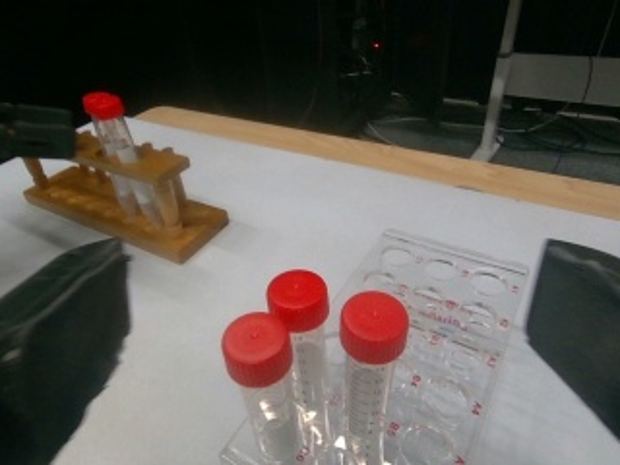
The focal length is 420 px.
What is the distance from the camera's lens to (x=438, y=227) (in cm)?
37.0

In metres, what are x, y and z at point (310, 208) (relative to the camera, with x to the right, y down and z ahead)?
(0.000, -0.023, 0.407)

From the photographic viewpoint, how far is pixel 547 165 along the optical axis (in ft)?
5.330

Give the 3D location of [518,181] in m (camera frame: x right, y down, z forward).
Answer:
(0.219, -0.054, 0.457)

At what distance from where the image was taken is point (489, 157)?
5.461 ft

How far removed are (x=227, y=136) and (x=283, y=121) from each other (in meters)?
1.146

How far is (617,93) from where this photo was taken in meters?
1.448

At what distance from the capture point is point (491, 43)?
6.395ft

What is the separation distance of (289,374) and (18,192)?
49.0 cm

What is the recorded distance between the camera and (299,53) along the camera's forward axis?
1.516m

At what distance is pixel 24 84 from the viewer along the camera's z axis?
1.181 meters

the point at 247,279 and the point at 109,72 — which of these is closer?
the point at 247,279

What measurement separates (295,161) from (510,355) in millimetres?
305

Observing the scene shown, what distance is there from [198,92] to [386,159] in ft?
4.603

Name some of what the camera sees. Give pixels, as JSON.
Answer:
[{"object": "clear plastic rack", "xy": [456, 291]}]

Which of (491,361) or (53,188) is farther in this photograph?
(53,188)

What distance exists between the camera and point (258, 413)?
13.5cm

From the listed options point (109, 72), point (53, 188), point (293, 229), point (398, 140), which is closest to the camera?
point (293, 229)
